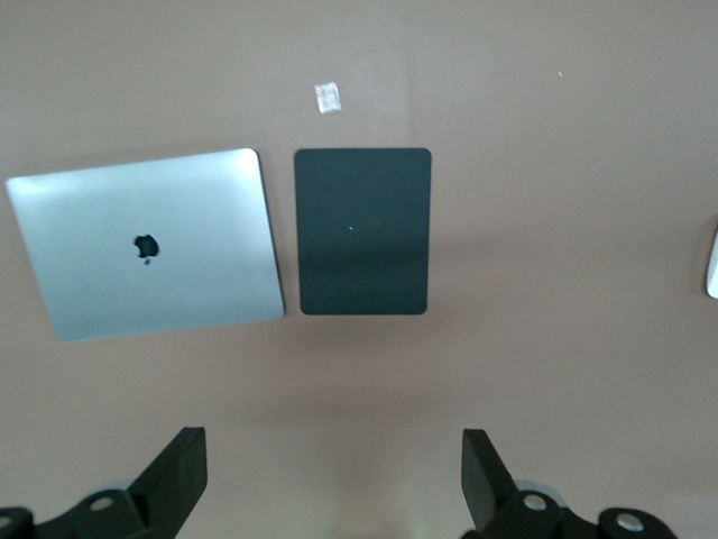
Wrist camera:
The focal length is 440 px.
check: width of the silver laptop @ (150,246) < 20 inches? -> yep
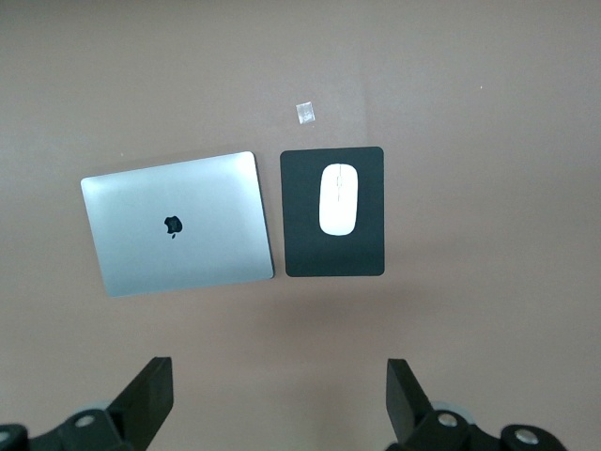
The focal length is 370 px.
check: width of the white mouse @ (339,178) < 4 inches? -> yep
